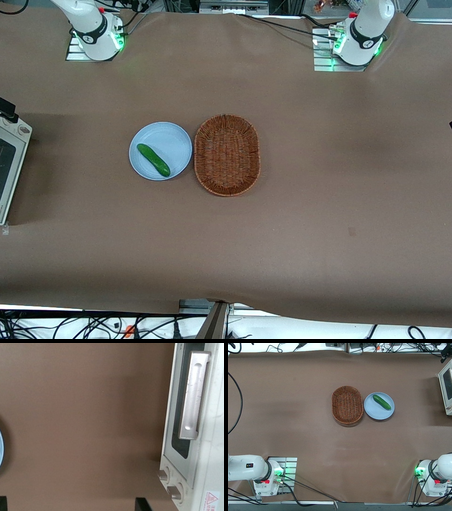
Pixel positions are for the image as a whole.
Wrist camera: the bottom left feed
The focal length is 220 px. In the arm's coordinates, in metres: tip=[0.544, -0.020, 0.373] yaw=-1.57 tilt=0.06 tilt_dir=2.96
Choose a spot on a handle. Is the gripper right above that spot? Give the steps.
Handle: pixel (194, 394)
Spot straight below the gripper: (87, 415)
Offset right in the image: about 0.164 m
Offset up in the image: about 0.060 m
Image right, in the arm's axes = (cos(yaw), sin(yaw)) = (cos(-1.57), sin(-1.57)) = (0.001, -1.000)
Image up, in the arm's axes = (-sin(yaw), cos(yaw)) = (1.000, 0.001)
Move = offset right * image right + offset up * image up = 0.164 * (0.001, -1.000) + 0.060 * (1.000, 0.001) = (0.060, -0.164) m
Goal = tip + move = (0.544, -0.020) + (0.060, -0.164) = (0.604, -0.184) m
Length of the move = sqrt(0.060^2 + (-0.164)^2) = 0.175 m
Lined up (within 0.02 m)? 0.175 >= 0.02, so no
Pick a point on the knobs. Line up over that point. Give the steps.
Knobs: pixel (174, 491)
Spot straight below the gripper: (87, 415)
Offset right in the image: about 0.160 m
Offset up in the image: about -0.119 m
Image right, in the arm's axes = (cos(yaw), sin(yaw)) = (cos(-1.57), sin(-1.57)) = (0.001, -1.000)
Image up, in the arm's axes = (-sin(yaw), cos(yaw)) = (1.000, 0.001)
Move = offset right * image right + offset up * image up = 0.160 * (0.001, -1.000) + (-0.119) * (1.000, 0.001) = (-0.119, -0.160) m
Goal = tip + move = (0.544, -0.020) + (-0.119, -0.160) = (0.425, -0.180) m
Length of the move = sqrt((-0.119)^2 + (-0.160)^2) = 0.199 m
Already lined up (within 0.02 m)? 0.199 >= 0.02, so no
